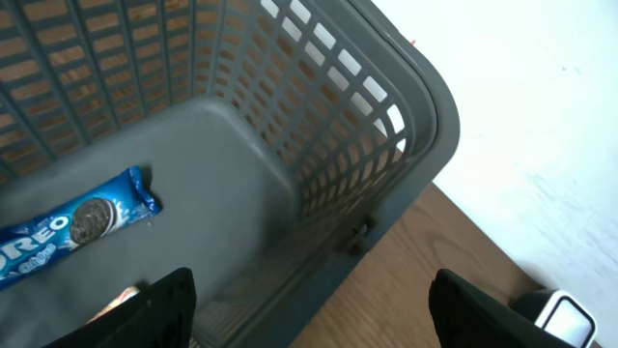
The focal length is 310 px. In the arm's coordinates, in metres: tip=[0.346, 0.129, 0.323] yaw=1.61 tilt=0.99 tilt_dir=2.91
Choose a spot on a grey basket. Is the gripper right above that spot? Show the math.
Grey basket: at (293, 138)
Going straight down, the gripper lands at: (256, 303)
Offset right in the image ≈ 0.071 m
Offset up in the image ≈ 0.218 m
Image right, in the arm's axes = (cos(yaw), sin(yaw)) = (cos(1.61), sin(1.61)) = (-0.039, 0.999)
Image up, in the arm's axes = (-sin(yaw), cos(yaw)) = (-0.999, -0.039)
Move = offset right × image right + offset up × image up = 0.071 × (-0.039, 0.999) + 0.218 × (-0.999, -0.039) = (-0.221, 0.062) m
Target = tip + move = (0.346, 0.129) + (-0.221, 0.062) = (0.125, 0.191) m
Length of the move = √((-0.221)² + 0.062²) = 0.230 m
Lined up (within 0.02 m)? 0.230 ≥ 0.02, so no
